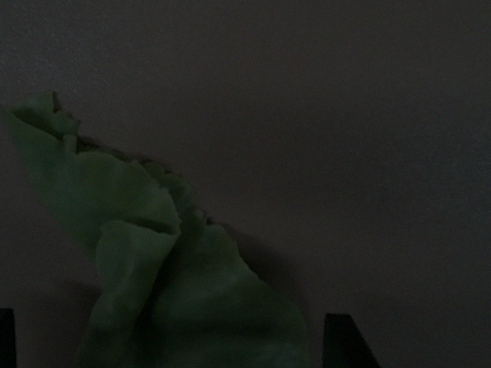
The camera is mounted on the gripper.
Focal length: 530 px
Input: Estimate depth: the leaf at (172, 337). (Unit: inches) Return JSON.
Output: {"answer_in": 6.5}
